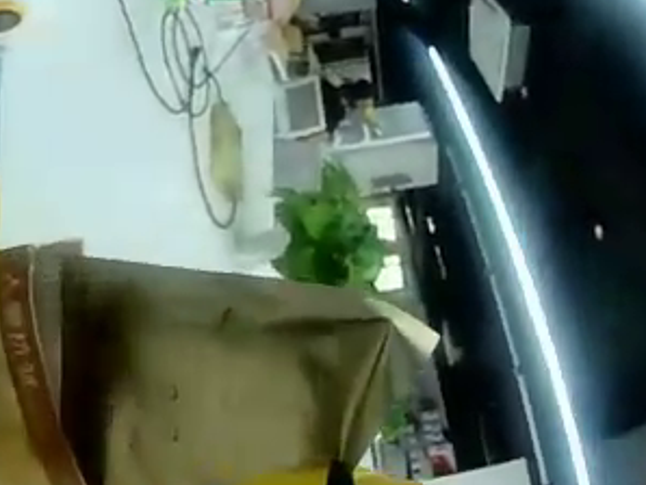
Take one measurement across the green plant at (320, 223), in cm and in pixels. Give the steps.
Physical span ≈ 17.0 cm
Endpoints: (282, 222), (371, 226)
Apparent span = sqrt((371 - 282)^2 + (226 - 222)^2) = 89 px
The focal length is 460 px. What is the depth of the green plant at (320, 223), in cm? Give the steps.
Depth = focal length * physical span / apparent span = 460 * 17.0 / 89 = 87.9 cm
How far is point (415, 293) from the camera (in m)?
6.031
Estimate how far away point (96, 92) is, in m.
0.446
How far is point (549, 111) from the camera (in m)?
3.342
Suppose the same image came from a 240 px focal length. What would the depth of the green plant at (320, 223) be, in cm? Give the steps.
Depth = focal length * physical span / apparent span = 240 * 17.0 / 89 = 45.8 cm
